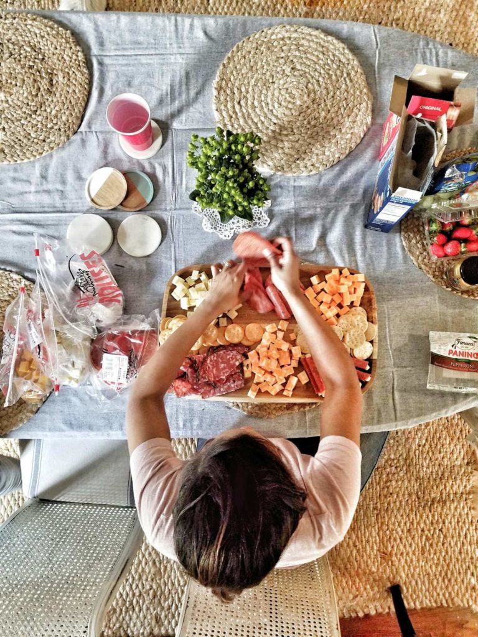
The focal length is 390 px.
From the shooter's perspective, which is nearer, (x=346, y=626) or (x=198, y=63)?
(x=198, y=63)

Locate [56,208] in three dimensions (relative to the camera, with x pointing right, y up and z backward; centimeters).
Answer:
(-56, 34, -118)

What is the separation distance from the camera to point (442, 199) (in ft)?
3.40

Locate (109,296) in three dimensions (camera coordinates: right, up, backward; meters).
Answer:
(-0.37, 0.06, -1.11)

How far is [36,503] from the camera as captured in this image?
1235 mm

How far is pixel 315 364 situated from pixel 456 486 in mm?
1152

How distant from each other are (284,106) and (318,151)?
164 millimetres

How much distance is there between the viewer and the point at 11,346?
3.51 feet

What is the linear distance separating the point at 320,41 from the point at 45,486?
1.62 metres

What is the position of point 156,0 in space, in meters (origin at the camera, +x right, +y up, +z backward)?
(-0.37, 1.43, -1.73)

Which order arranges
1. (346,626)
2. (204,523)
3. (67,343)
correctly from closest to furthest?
(204,523), (67,343), (346,626)

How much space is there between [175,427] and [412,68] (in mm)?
1284

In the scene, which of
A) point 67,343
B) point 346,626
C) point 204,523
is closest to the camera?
point 204,523

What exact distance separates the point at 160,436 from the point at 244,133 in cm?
81

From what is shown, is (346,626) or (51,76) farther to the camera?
(346,626)

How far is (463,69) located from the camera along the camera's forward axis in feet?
3.79

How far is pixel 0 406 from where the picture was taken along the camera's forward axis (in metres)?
1.09

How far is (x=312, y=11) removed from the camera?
1.75 metres

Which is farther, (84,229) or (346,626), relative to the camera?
(346,626)

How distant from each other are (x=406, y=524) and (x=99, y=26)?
7.02 feet

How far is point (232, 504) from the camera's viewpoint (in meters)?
0.64

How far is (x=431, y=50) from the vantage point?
3.83ft

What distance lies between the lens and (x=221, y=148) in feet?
3.00
